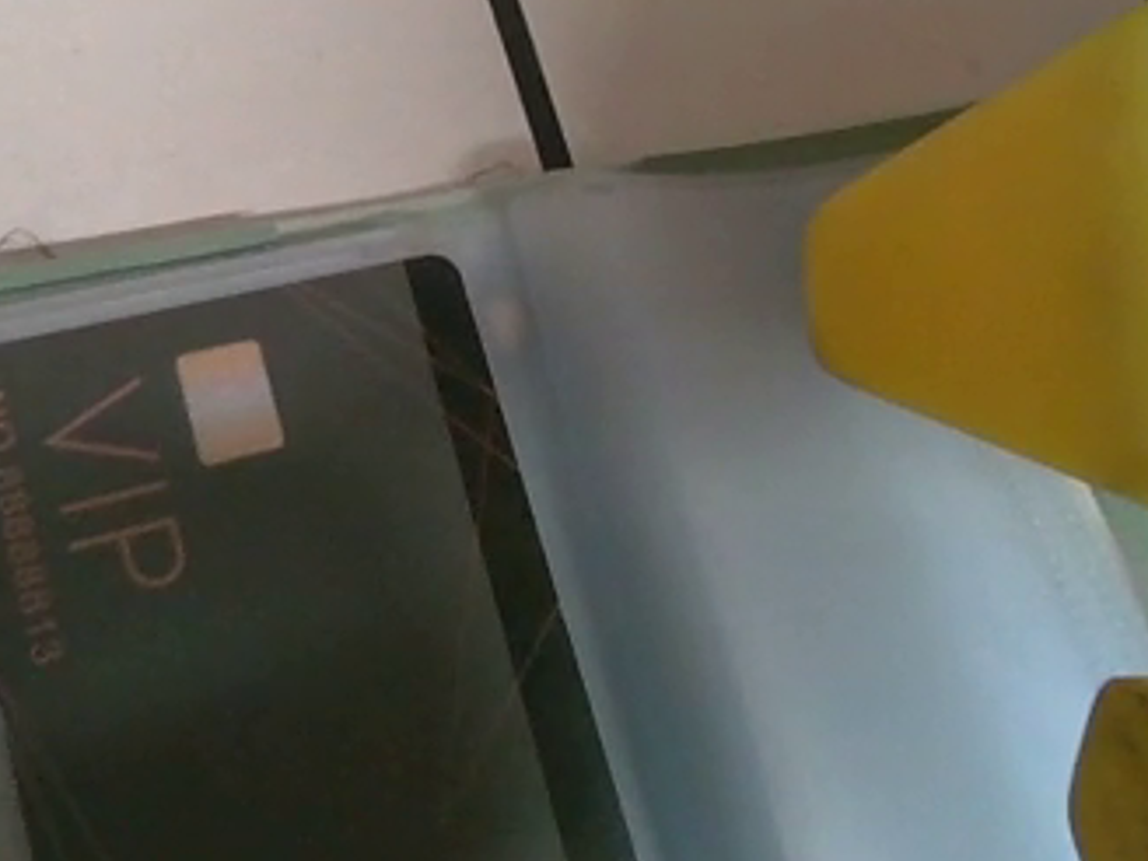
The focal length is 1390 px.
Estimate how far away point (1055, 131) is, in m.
0.097
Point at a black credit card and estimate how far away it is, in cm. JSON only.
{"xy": [330, 845], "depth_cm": 12.6}
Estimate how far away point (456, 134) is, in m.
0.159
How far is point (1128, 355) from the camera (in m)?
0.091
